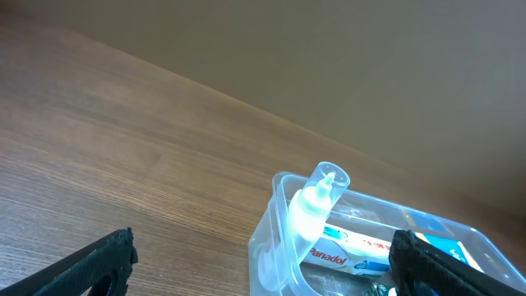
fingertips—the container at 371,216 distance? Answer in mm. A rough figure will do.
286 mm
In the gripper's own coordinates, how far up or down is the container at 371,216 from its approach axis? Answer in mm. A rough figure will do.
down 155 mm
